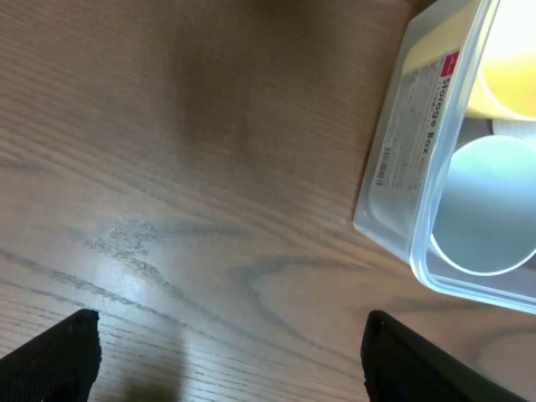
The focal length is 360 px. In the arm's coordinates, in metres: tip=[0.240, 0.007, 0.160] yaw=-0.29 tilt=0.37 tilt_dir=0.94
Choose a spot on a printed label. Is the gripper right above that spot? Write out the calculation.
Printed label: at (413, 126)
Where the gripper would land: (194, 222)
Gap right in the picture: about 0.122 m
Gap up in the picture: about 0.066 m
Picture right, in the arm's axes = (cos(yaw), sin(yaw)) = (cos(-0.29), sin(-0.29)) = (0.958, -0.286)
Picture up, in the arm's axes = (-sin(yaw), cos(yaw)) = (0.286, 0.958)
Move = gap right * picture right + gap up * picture up = 0.122 * (0.958, -0.286) + 0.066 * (0.286, 0.958) = (0.136, 0.028) m
Target = tip + move = (0.240, 0.007) + (0.136, 0.028) = (0.376, 0.035) m
Length of the move = sqrt(0.136^2 + 0.028^2) = 0.139 m
Lined up (within 0.02 m)? 0.139 >= 0.02, so no
